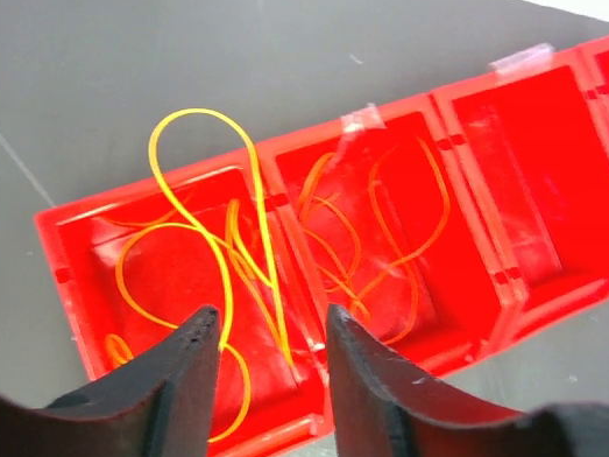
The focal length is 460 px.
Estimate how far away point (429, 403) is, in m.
0.070
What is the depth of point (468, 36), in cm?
39.1
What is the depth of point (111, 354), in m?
0.240
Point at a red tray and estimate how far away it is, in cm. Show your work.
Pixel: (545, 169)
Endpoints: (512, 77), (588, 304)
Span in the image = √((588 − 512)² + (304 − 77)²) = 239 px
Actual span ≈ 17.3 cm
Distance = focal length × actual span / span in the image = 460 × 17.3 / 239 = 33.3 cm
